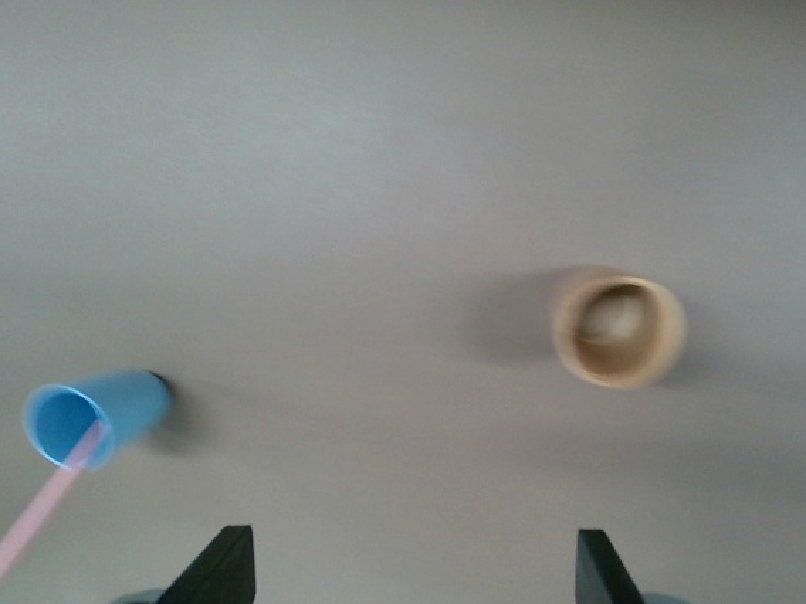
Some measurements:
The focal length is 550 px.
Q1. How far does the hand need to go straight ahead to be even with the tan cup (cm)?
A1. Roughly 34.3 centimetres

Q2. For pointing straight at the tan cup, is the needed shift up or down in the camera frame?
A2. Up

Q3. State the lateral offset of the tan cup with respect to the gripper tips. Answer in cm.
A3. 16.2 centimetres to the right

